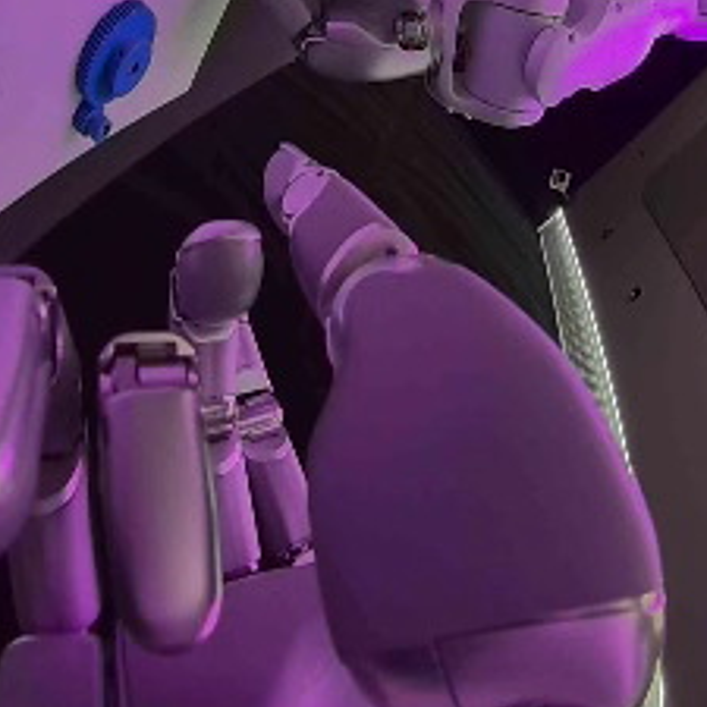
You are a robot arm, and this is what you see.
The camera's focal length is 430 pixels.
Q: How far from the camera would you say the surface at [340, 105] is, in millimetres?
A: 1589 mm or so.
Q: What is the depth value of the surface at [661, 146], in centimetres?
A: About 201.8 cm from the camera.
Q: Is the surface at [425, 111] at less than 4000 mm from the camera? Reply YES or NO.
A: YES.
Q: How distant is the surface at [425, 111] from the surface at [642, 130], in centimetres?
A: Roughly 145.3 cm in a straight line.
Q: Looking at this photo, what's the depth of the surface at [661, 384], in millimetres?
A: Estimated at 1508 mm.
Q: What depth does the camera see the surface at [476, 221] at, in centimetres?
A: The surface at [476, 221] sits about 208.5 cm away.
